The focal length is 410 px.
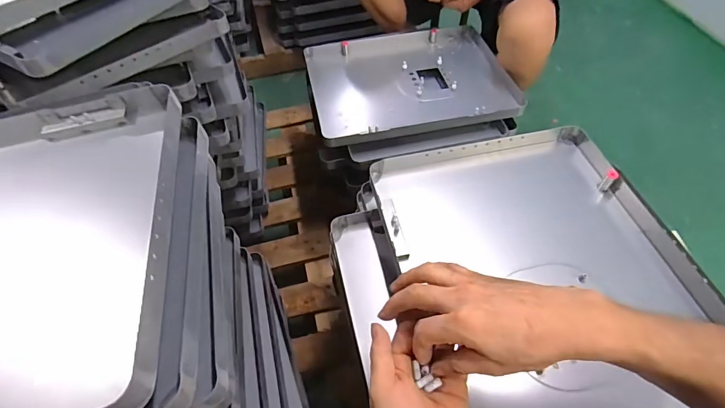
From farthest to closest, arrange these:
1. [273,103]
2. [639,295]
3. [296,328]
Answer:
[273,103] > [296,328] > [639,295]

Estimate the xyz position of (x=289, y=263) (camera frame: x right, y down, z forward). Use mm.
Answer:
(-180, 147, 1012)

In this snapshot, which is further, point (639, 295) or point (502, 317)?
point (639, 295)

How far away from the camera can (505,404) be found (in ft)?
1.457

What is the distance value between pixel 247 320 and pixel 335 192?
0.384m

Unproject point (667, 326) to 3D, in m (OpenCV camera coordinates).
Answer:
(0.222, 0.089, 0.299)

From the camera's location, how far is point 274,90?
64.50 inches

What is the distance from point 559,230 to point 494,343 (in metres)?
0.460

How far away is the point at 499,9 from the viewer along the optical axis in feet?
3.319

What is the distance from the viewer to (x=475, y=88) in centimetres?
96.2

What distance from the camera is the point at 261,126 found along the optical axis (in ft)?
3.845

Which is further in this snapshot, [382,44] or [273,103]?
[273,103]

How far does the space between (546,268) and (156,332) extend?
482 millimetres

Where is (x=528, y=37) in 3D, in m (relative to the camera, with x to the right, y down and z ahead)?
(0.371, -0.373, 0.919)

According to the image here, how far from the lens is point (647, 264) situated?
1.828 feet

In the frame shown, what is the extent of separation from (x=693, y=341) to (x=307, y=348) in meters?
0.760

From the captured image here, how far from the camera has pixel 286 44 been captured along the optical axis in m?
1.609

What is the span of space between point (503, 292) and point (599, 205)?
0.396 metres

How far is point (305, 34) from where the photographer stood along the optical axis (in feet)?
5.038

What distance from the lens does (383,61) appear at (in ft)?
3.457

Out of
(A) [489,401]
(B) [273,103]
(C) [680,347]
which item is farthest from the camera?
(B) [273,103]

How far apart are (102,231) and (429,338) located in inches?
19.07

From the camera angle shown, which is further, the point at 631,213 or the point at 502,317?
the point at 631,213
